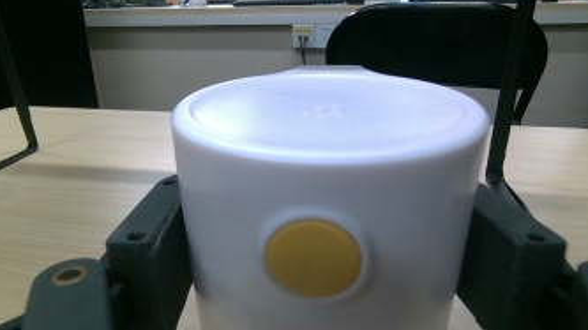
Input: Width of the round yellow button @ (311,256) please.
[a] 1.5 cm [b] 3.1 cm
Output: [a]
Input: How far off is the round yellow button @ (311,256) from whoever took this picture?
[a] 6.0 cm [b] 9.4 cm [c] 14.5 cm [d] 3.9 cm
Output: [a]
